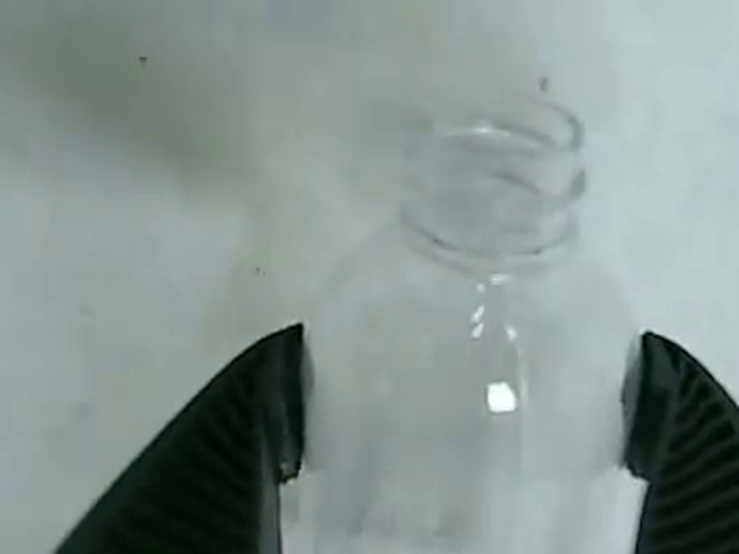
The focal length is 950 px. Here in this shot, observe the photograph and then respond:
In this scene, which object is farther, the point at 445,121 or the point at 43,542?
the point at 43,542

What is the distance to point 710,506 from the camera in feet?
0.326

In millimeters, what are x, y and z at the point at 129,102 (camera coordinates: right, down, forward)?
(-35, -26, 147)

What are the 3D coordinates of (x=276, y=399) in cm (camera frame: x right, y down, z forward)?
(-1.2, 1.5, 12.3)

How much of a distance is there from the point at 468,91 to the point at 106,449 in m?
0.099

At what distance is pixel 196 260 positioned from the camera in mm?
159

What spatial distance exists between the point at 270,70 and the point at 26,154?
0.140 ft

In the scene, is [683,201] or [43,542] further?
[43,542]

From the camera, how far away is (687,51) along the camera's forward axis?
0.412 ft

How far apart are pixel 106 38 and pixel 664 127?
8.1 cm

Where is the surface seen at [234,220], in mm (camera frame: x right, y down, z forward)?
(-21, -9, 153)

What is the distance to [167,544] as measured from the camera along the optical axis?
0.319 ft

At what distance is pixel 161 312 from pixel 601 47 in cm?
8.5

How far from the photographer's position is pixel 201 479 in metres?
0.106

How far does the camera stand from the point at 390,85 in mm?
137

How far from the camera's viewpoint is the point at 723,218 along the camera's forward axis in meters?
0.136

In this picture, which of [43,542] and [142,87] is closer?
[142,87]

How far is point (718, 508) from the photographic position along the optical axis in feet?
0.323

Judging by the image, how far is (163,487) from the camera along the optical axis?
10.4 cm

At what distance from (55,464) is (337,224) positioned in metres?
0.079
